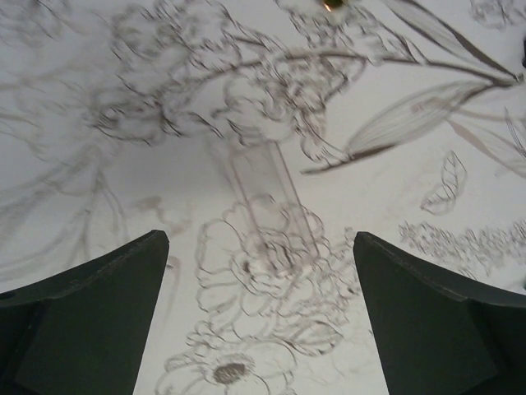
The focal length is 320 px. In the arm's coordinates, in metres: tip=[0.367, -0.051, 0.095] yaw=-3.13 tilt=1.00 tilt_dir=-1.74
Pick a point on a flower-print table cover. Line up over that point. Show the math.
Flower-print table cover: at (384, 103)
Spot straight below the gripper: (221, 234)
Offset right in the picture ≈ 0.142 m
Offset up in the picture ≈ 0.114 m
Picture right, in the arm's axes = (cos(yaw), sin(yaw)) = (cos(-3.13), sin(-3.13)) = (-1.000, -0.012)
Picture up, in the arm's axes = (-sin(yaw), cos(yaw)) = (0.012, -1.000)
Move = offset right × picture right + offset up × picture up = 0.142 × (-1.000, -0.012) + 0.114 × (0.012, -1.000) = (-0.141, -0.116) m
Target = tip + move = (0.367, -0.051) + (-0.141, -0.116) = (0.226, -0.167) m
Distance to move = √((-0.141)² + (-0.116)²) = 0.183 m
Lined up before the move (within 0.02 m)? 0.183 ≥ 0.02, so no
